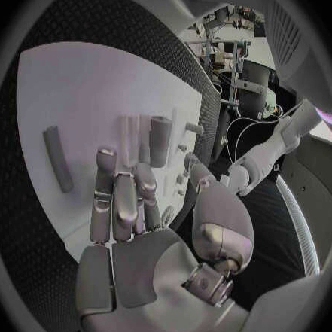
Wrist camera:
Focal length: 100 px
Find out if pixel (94, 108) is farther than 6.4in from the camera -> nope
Figure out whether pixel (158, 146) or pixel (91, 93) is nearer the camera. Answer in a sentence. -> That would be pixel (91, 93).
What's the camera's distance to pixel (164, 74)? A rough figure will do. Answer in a sentence. -> It's 6in away.
What's the distance from my viewpoint to pixel (176, 133)? A rough figure will do. Answer in a sentence. -> The depth is 8in.
